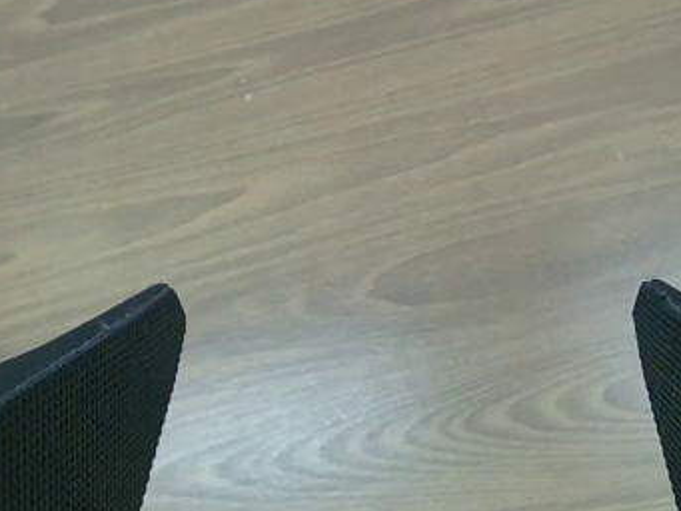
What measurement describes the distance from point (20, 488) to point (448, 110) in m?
0.32

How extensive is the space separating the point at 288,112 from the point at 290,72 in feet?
0.08

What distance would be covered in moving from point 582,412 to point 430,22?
0.21 meters

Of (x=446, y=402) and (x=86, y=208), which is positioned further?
(x=86, y=208)

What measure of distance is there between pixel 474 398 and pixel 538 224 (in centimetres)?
8.4

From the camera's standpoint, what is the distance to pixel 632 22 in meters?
0.37

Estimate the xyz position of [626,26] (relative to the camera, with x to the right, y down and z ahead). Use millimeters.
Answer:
(141, -113, 368)

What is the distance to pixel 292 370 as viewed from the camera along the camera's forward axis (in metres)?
0.38

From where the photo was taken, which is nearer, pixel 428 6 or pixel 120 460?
pixel 120 460

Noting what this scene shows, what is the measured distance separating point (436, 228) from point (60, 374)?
10.89 inches

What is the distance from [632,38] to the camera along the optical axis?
366mm

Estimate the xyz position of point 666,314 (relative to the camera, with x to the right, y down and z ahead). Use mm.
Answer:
(54, 10, 126)

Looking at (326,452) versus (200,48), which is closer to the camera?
(326,452)

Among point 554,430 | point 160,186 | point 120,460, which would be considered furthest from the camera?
point 160,186

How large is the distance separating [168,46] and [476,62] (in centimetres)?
17.8

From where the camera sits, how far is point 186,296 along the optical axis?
40.4 cm

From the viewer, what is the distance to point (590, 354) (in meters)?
0.34

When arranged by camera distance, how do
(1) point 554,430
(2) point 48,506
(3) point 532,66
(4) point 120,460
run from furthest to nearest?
(3) point 532,66
(1) point 554,430
(4) point 120,460
(2) point 48,506

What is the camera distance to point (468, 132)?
38.0 cm

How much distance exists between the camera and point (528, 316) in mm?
348

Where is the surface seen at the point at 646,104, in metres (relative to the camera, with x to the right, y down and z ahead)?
(0.145, -0.072, 0.355)

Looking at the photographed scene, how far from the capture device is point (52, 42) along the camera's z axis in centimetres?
47.7

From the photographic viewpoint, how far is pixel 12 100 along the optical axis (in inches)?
18.63
